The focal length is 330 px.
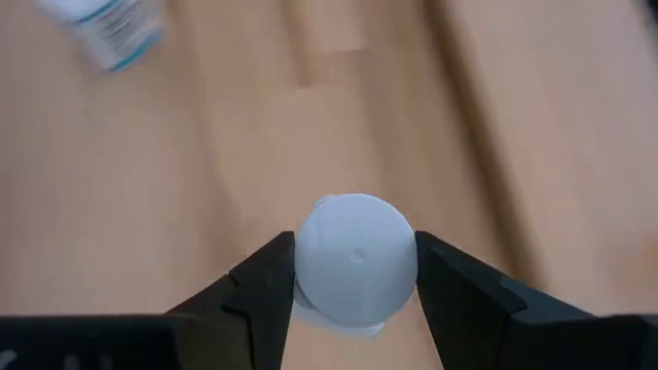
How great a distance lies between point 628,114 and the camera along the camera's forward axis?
0.27 m

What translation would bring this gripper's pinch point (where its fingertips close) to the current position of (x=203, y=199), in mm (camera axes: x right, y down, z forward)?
(-93, -11, 111)

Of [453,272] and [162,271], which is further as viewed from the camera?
[162,271]

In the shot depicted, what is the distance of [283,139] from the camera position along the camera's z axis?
0.24 meters

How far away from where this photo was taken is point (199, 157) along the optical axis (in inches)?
8.86

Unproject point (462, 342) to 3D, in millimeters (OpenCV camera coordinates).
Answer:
(31, 35, 76)

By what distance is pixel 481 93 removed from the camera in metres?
0.24

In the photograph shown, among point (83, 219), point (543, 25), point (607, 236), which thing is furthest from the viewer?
point (543, 25)

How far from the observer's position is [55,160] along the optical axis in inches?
8.01

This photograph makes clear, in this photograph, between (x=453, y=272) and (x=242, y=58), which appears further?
(x=242, y=58)

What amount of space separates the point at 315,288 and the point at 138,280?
159 millimetres

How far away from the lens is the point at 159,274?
0.21 m

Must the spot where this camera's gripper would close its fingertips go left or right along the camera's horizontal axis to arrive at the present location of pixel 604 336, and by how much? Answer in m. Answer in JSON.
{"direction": "right", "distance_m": 0.025}

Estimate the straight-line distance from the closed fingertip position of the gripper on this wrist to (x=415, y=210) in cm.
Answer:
15.9

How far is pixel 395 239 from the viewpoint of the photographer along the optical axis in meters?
0.10

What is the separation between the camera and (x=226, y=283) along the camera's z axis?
0.07 meters

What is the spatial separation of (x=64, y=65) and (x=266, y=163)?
5.71 inches

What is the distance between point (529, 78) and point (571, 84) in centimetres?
3.9

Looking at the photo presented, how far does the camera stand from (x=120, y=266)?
201 millimetres

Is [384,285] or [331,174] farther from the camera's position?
[331,174]

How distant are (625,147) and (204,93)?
0.33 metres

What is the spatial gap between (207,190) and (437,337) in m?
0.18

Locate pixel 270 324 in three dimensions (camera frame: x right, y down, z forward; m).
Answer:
(-0.012, 0.030, 0.074)

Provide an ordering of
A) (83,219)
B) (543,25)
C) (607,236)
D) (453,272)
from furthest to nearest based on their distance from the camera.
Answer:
(543,25) → (607,236) → (83,219) → (453,272)

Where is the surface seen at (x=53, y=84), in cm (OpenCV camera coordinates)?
(-17.5, -6.7, 21.1)

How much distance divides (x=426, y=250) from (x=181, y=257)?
170 millimetres

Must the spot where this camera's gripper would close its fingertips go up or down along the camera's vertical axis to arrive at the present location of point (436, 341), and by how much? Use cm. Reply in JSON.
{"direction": "down", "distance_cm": 2.3}
